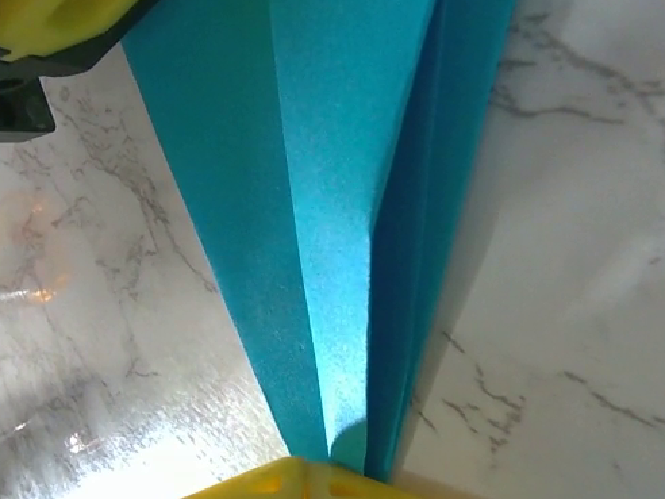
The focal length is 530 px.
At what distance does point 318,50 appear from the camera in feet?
0.254

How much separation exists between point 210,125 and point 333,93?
0.099 ft

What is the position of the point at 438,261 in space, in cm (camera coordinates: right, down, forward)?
(1.4, 0.2, 7.1)

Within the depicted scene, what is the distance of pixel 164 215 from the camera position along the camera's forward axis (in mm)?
115

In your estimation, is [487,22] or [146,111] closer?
[487,22]

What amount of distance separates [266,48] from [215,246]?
38 millimetres

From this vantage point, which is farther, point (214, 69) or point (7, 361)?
point (7, 361)

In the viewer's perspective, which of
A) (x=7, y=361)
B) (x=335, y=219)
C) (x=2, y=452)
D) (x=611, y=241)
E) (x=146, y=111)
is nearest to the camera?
(x=611, y=241)

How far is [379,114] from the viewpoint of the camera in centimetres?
7.2

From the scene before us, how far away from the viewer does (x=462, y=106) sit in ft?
0.215

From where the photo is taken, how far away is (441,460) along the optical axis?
0.252ft

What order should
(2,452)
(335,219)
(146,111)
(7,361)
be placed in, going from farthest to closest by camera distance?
(2,452) → (7,361) → (146,111) → (335,219)

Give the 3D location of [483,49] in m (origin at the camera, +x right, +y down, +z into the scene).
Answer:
(0.017, -0.023, 0.063)

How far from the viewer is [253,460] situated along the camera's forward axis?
0.109 meters

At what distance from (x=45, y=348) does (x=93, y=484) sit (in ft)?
0.167

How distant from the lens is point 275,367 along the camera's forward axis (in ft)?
0.316

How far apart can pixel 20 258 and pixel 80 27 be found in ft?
0.427

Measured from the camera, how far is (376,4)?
0.070 meters

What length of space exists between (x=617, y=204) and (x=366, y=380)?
43 mm

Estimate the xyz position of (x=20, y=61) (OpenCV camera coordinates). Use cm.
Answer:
(-4.6, -2.8, 7.7)

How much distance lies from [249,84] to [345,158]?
24 millimetres

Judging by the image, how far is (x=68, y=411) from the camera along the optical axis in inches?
7.00
